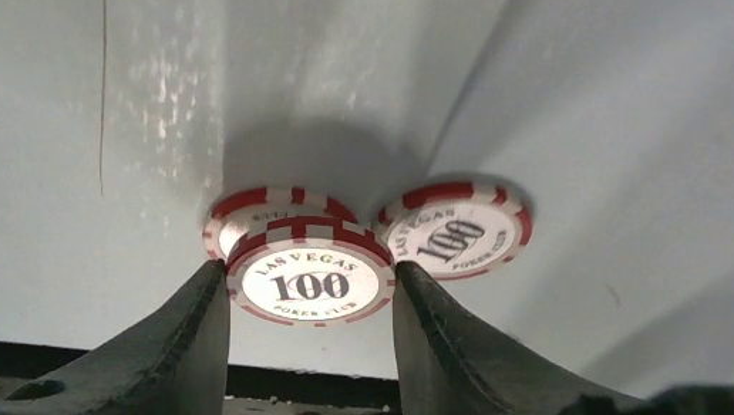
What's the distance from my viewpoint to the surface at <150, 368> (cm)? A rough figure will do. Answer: 8 cm
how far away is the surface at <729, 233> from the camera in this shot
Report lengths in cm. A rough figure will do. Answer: 17 cm
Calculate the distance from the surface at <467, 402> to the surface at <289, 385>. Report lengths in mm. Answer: 175 mm
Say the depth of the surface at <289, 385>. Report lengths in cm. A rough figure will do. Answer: 24 cm
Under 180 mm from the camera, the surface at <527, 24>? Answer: yes
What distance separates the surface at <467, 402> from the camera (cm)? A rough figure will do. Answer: 8 cm
